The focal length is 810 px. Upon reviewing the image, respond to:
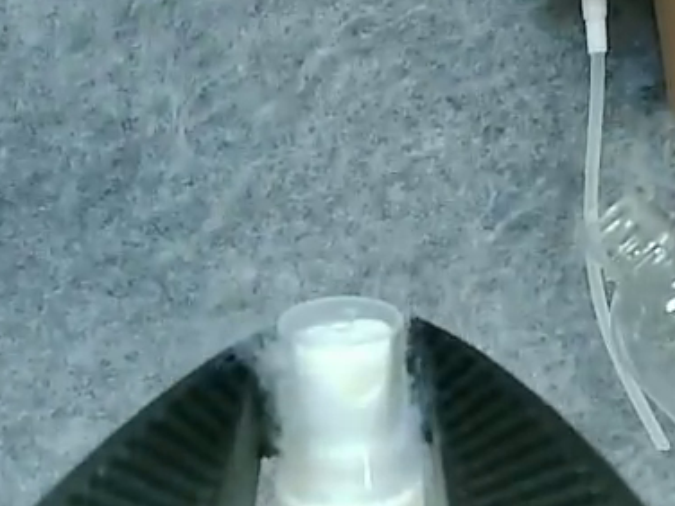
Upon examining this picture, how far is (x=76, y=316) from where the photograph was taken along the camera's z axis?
0.20m

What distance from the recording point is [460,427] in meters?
0.11

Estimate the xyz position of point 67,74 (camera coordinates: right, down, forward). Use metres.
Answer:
(-0.067, -0.044, 0.199)

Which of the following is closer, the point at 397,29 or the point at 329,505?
the point at 329,505

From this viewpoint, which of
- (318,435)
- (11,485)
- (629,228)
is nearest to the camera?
(318,435)

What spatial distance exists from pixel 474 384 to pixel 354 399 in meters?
0.02

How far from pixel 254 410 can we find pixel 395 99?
97 millimetres

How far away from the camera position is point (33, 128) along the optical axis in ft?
0.66

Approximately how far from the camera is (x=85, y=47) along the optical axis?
198mm

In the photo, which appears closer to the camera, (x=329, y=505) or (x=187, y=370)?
(x=329, y=505)

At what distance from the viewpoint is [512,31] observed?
7.38 inches

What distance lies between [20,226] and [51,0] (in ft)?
0.18

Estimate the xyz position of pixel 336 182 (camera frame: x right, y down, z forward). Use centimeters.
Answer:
(0.0, -1.7, 19.5)

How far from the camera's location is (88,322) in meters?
0.20

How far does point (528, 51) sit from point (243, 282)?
0.287ft

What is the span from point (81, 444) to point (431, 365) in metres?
0.12

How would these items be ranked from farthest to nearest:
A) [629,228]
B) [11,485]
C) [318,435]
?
[11,485]
[629,228]
[318,435]

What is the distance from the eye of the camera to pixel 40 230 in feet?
0.67

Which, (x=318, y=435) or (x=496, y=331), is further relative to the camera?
(x=496, y=331)

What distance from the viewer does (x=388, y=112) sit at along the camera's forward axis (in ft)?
0.63

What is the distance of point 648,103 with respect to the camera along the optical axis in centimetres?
18.6

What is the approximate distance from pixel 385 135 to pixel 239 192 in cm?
3.8

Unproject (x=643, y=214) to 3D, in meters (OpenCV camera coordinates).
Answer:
(0.071, -0.009, 0.188)
